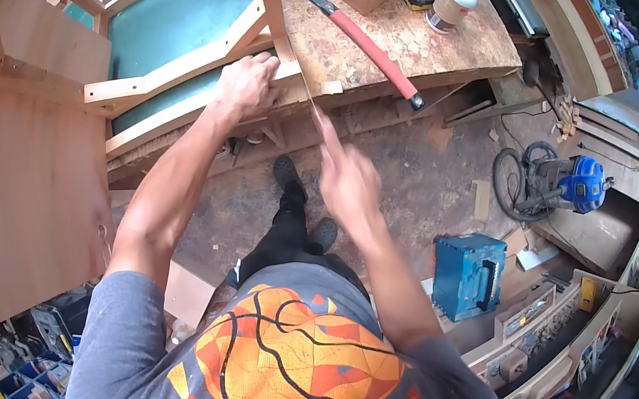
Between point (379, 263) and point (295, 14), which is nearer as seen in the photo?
point (379, 263)

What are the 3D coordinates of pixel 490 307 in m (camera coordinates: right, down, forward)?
(0.914, 0.568, 1.063)

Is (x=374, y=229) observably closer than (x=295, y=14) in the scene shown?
Yes

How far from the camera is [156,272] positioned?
8.64 inches

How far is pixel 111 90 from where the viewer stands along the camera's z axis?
0.321 meters

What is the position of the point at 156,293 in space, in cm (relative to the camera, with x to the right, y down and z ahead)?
(-15.4, 9.3, 20.2)

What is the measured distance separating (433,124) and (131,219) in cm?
143.6

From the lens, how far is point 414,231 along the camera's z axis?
135.8 cm

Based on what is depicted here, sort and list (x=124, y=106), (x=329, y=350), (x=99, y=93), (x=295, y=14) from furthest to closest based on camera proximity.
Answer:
(x=295, y=14), (x=124, y=106), (x=99, y=93), (x=329, y=350)

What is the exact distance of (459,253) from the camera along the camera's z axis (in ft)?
3.674

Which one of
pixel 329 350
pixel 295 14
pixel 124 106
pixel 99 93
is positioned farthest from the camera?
pixel 295 14

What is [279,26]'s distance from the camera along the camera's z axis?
1.134 feet

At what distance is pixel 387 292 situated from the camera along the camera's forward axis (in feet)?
1.159

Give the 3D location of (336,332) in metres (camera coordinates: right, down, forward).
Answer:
(0.023, 0.156, 0.275)

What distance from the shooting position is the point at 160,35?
402 millimetres

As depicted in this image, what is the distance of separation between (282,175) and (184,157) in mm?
1000

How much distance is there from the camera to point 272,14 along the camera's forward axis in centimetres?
30.2

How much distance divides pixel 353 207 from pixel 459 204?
4.195 feet

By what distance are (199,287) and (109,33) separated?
3.568ft

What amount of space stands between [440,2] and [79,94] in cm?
71.9

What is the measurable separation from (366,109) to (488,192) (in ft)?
3.243

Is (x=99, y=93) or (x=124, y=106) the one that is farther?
(x=124, y=106)

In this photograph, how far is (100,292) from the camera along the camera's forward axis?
0.546ft
